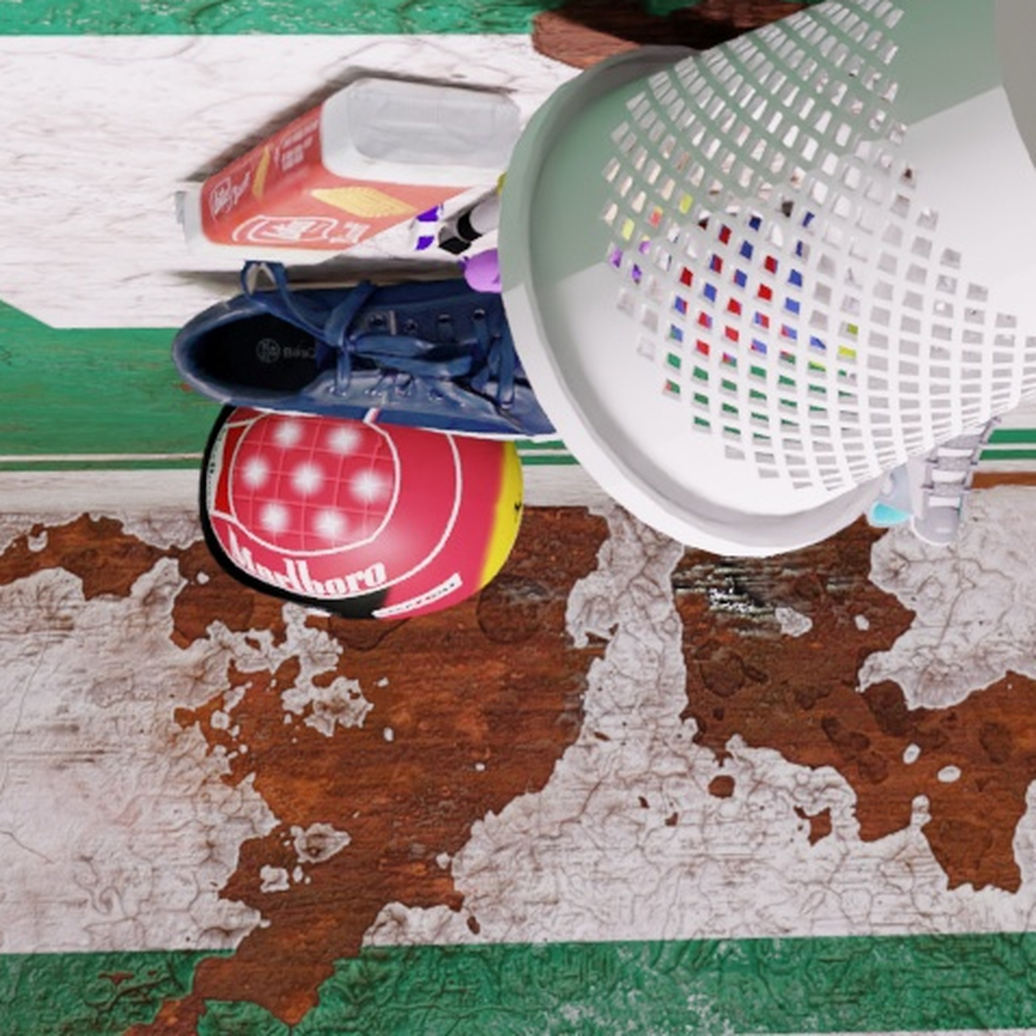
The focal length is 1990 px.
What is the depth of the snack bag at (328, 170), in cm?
88.7
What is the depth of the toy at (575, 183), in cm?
88.9
